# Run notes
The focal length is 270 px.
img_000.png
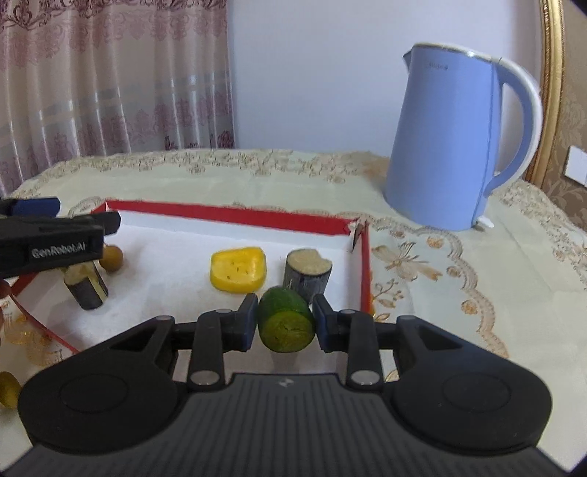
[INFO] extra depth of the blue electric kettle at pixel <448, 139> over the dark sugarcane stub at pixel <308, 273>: 69 mm
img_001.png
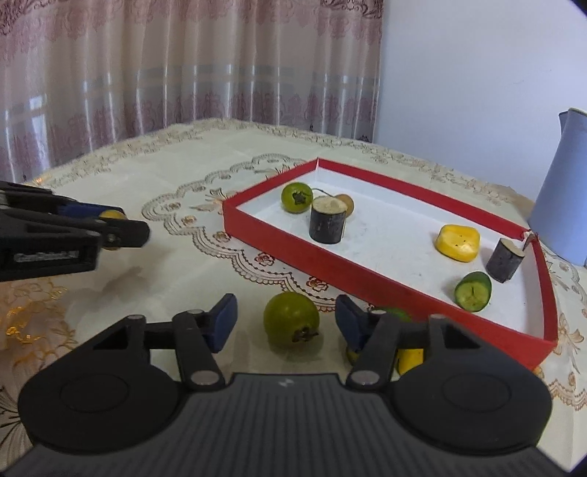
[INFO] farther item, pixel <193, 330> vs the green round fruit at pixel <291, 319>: the green round fruit at pixel <291, 319>
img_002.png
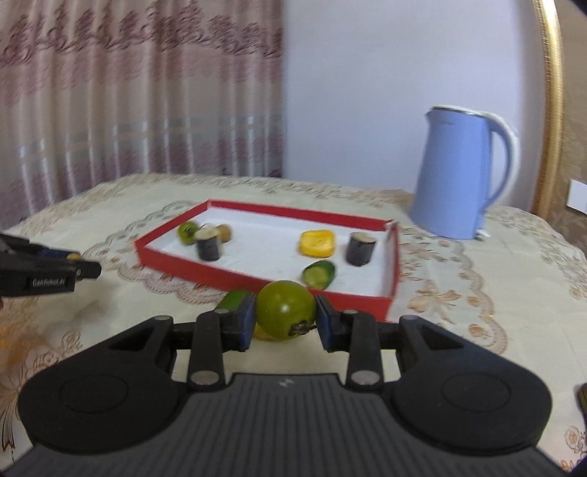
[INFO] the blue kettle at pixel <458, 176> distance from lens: 390 mm
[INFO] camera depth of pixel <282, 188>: 656 mm
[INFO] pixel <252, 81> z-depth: 1212 mm
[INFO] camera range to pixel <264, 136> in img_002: 1396 mm
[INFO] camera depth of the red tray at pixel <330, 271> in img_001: 203 mm
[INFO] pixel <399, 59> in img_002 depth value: 914 mm
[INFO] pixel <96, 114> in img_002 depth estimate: 766 mm
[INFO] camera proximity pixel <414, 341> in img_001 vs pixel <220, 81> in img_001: pixel <414, 341> in img_001
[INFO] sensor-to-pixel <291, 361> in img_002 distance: 207 mm
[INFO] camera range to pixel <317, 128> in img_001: 1189 mm
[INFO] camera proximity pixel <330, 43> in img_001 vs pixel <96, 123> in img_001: pixel <96, 123> in img_001
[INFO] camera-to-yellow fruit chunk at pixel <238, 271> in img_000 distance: 215 mm
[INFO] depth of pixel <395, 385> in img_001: 51 mm
